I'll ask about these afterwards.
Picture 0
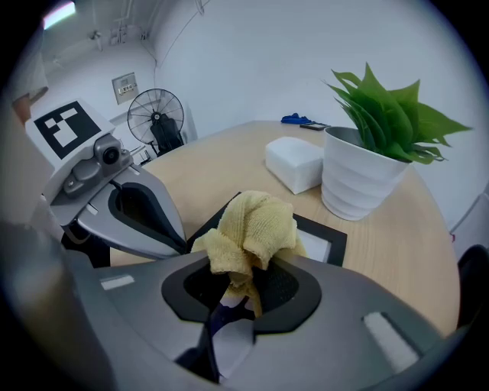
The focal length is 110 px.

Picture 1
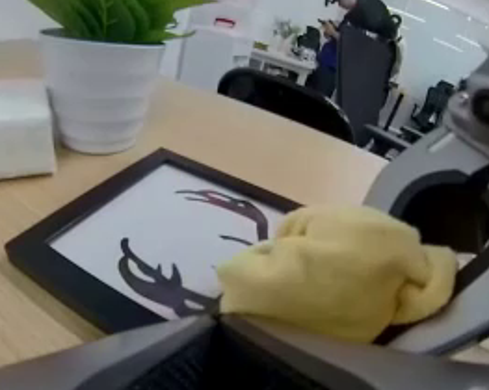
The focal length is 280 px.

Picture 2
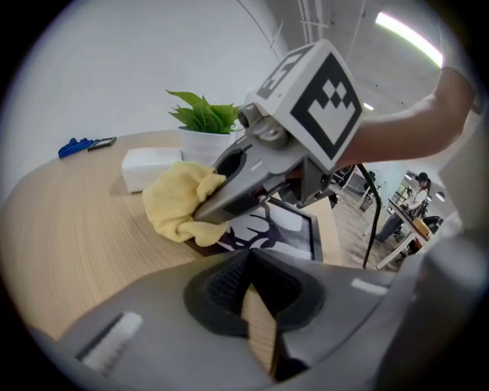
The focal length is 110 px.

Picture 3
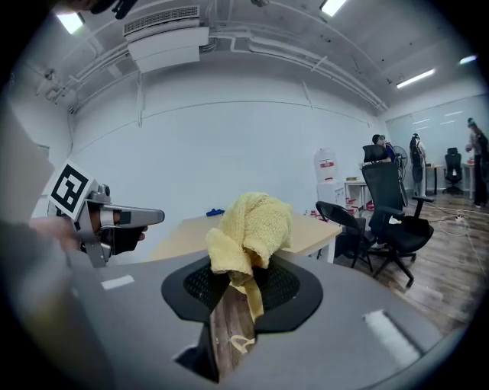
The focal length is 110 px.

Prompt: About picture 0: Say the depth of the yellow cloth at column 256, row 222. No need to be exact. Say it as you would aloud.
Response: Three inches

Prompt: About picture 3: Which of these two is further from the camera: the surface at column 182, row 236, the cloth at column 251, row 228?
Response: The surface at column 182, row 236

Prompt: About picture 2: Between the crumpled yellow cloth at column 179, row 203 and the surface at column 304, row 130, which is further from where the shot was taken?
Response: The crumpled yellow cloth at column 179, row 203

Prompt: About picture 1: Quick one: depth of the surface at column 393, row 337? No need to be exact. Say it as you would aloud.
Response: Four inches

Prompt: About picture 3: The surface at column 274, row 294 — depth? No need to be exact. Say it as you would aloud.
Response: Three inches

